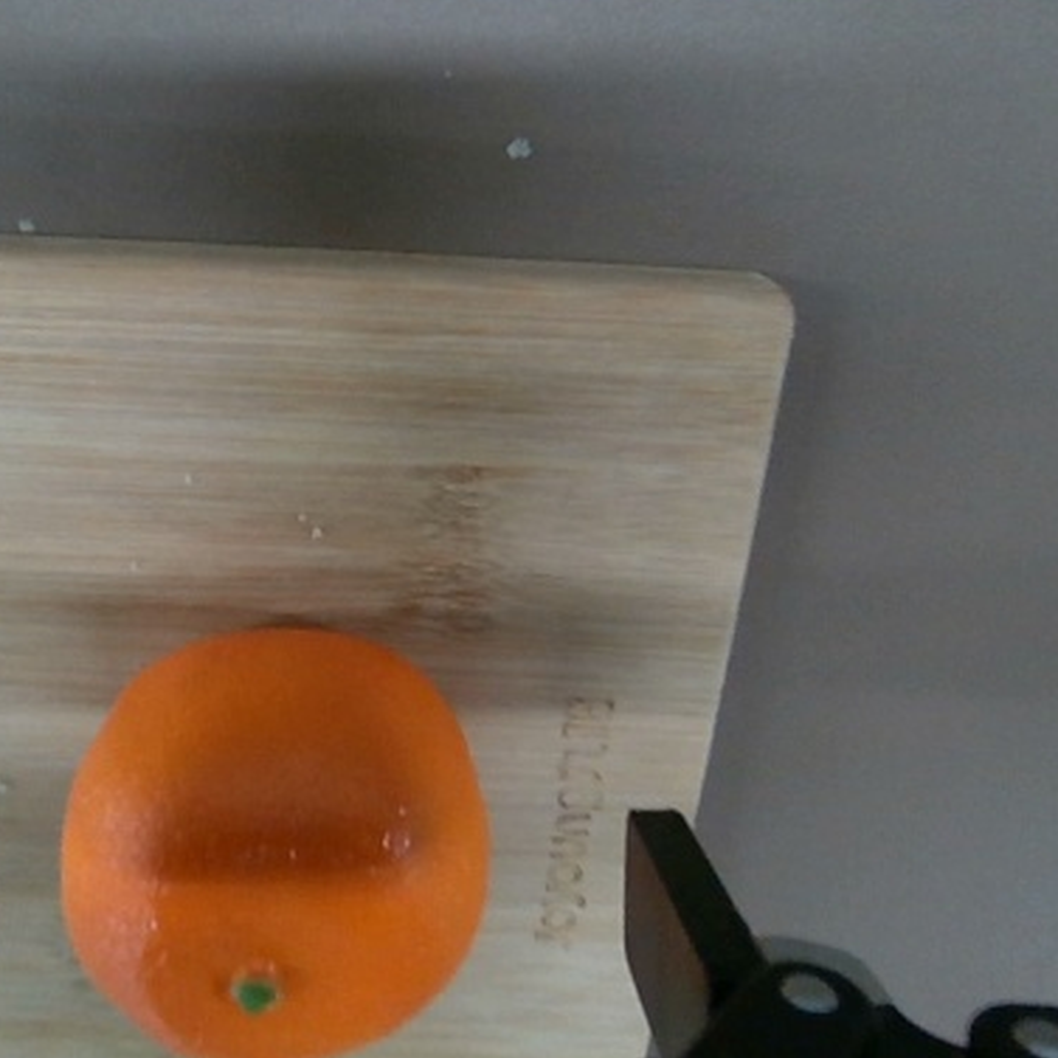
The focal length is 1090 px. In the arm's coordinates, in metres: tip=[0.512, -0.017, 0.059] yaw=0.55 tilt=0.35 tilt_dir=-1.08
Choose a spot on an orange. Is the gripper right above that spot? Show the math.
Orange: at (277, 834)
Going straight down, the gripper lands at: (308, 814)
Offset right in the image ≈ -0.005 m
Offset up in the image ≈ -0.002 m
Image right, in the arm's axes = (cos(yaw), sin(yaw)) = (cos(0.55), sin(0.55)) = (0.853, 0.523)
Image up, in the arm's axes = (-sin(yaw), cos(yaw)) = (-0.523, 0.853)
Move = offset right * image right + offset up * image up = -0.005 * (0.853, 0.523) + (-0.002) * (-0.523, 0.853) = (-0.003, -0.004) m
Goal = tip + move = (0.512, -0.017) + (-0.003, -0.004) = (0.509, -0.021) m
Distance to move = sqrt((-0.003)^2 + (-0.004)^2) = 0.005 m
Lined up (within 0.02 m)? 0.005 < 0.02, so yes
